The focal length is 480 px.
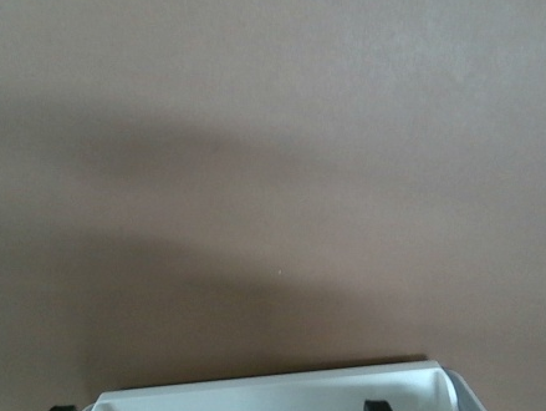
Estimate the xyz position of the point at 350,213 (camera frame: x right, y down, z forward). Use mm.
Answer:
(52, 6, 329)

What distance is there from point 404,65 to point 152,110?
0.161 m

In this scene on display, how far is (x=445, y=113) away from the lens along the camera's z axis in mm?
316

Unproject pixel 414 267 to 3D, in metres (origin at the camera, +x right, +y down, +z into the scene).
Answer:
(0.099, 0.043, 0.339)

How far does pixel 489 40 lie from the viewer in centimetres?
30.6

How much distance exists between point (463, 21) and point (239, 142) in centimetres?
15.6

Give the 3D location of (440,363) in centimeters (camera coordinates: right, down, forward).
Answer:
(12.5, 11.7, 35.7)

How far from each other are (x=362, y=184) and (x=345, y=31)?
0.317ft

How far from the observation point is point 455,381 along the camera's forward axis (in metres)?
0.337

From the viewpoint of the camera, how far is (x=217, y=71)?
1.000 feet

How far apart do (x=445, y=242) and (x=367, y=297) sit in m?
0.066

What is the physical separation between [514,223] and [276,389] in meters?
0.201

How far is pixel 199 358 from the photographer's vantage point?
351mm

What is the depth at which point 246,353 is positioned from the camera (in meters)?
0.351

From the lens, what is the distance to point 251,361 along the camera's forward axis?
35.3cm

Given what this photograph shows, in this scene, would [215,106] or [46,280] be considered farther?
[46,280]

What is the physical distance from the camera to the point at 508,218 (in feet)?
1.093

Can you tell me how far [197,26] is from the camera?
29.8 cm

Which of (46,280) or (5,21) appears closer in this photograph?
(5,21)

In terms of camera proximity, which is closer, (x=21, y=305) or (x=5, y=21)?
(x=5, y=21)

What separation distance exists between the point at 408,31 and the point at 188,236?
0.628ft
